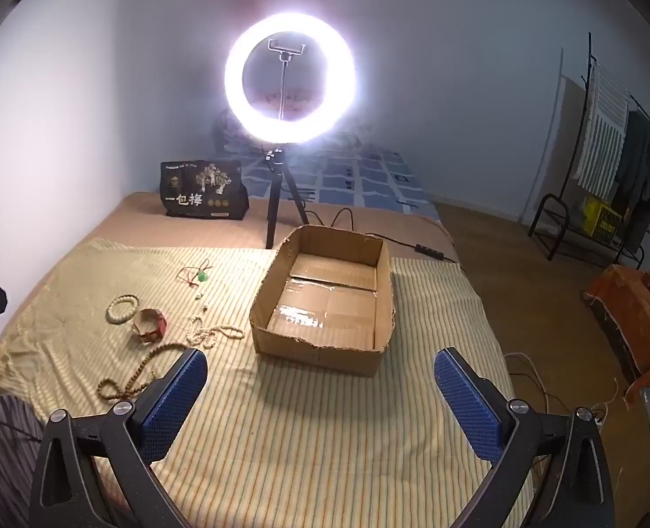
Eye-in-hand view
**Question:** what is distance of the spot at x=419, y=319 to the camera
Report lengths in m.
**Answer:** 0.418

**Question:** Give the 3D distance separating the spot at x=307, y=325 and the spot at x=241, y=143. Report lengths in m.
**Answer:** 1.138

**Question:** Estimate how far the spot at x=386, y=416 lies from the spot at x=315, y=153 in the physical scene. Report lengths in m.
**Answer:** 1.206

**Question:** distance from camera to the spot at x=241, y=143 (m)?
**Answer:** 1.203

**Question:** Straight-line distance, the spot at x=419, y=319 to the spot at x=279, y=376 (m)?
**Answer:** 0.241

**Question:** From where this photo was taken, how far away is the spot at x=386, y=416 (m)?
**Answer:** 0.283

**Question:** Which has the larger distance to the camera, the spot at x=315, y=153 or the spot at x=307, y=325?
**Answer:** spot at x=315, y=153

